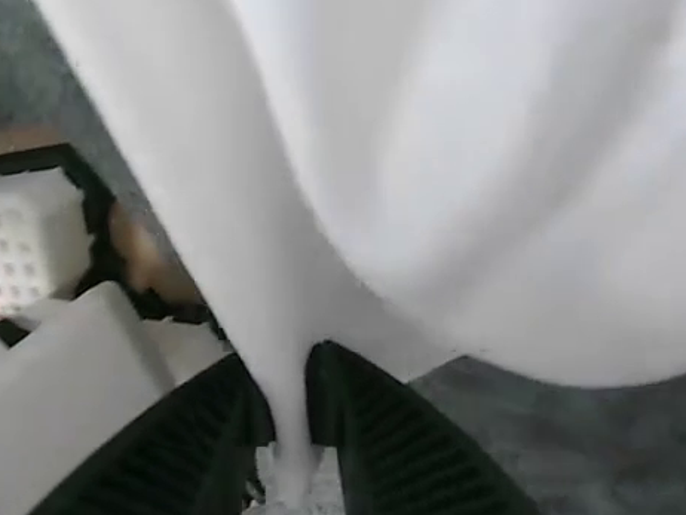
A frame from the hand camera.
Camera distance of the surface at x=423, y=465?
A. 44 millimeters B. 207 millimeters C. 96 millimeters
C
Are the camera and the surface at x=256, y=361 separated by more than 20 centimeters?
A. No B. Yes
A
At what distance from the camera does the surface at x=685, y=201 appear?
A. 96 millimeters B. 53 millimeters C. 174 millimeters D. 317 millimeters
A
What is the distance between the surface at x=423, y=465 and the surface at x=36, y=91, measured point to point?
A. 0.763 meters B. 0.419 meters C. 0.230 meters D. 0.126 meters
D
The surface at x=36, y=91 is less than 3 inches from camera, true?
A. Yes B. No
B
